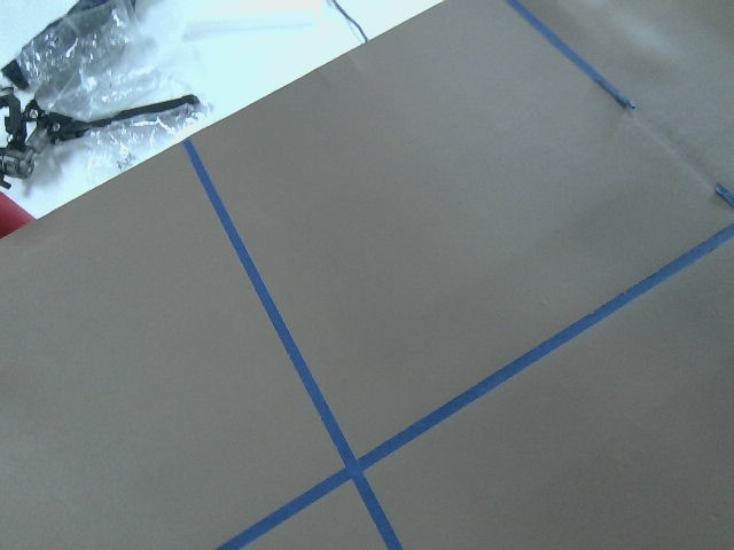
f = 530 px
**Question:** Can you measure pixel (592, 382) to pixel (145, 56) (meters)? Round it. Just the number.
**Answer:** 0.71

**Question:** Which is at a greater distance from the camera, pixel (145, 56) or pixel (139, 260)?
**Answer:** pixel (145, 56)

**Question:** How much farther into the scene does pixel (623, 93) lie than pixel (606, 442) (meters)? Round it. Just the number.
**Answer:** 0.11

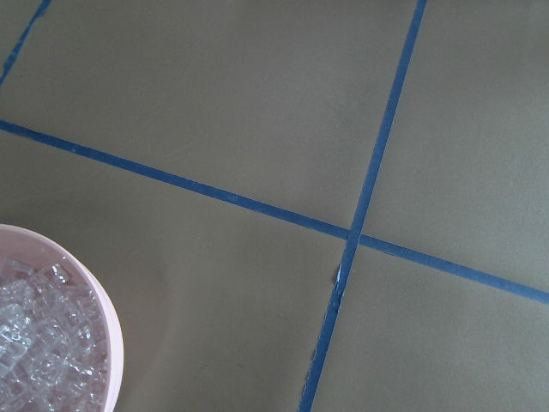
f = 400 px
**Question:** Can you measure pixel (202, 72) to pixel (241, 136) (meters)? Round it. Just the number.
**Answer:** 0.09

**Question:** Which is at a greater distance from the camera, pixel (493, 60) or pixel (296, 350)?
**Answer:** pixel (493, 60)

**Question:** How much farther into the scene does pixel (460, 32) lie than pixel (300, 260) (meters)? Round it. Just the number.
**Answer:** 0.06

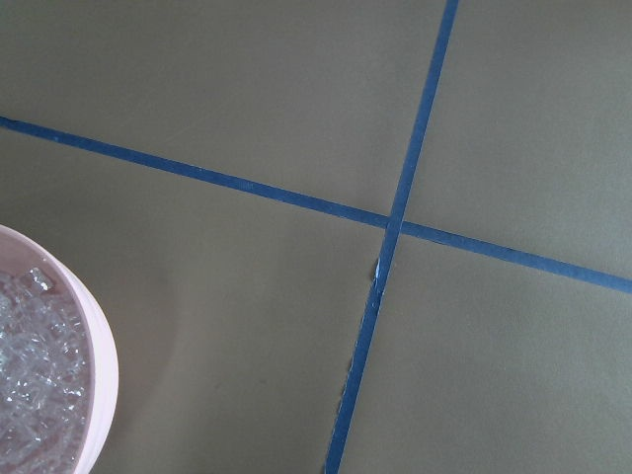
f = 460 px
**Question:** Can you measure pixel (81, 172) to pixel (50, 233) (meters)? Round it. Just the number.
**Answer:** 0.05

